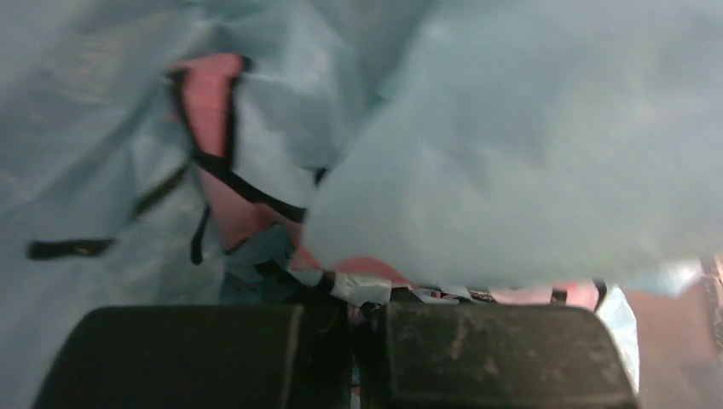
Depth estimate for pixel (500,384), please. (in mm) The camera is 30 millimeters from pixel (500,384).
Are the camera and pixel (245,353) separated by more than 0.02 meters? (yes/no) Yes
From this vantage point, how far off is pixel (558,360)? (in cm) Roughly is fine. 3 centimeters or so.
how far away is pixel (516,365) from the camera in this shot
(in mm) That's 31 millimeters.
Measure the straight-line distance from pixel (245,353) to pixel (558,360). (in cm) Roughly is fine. ~3 centimeters
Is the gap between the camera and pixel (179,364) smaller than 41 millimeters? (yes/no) Yes
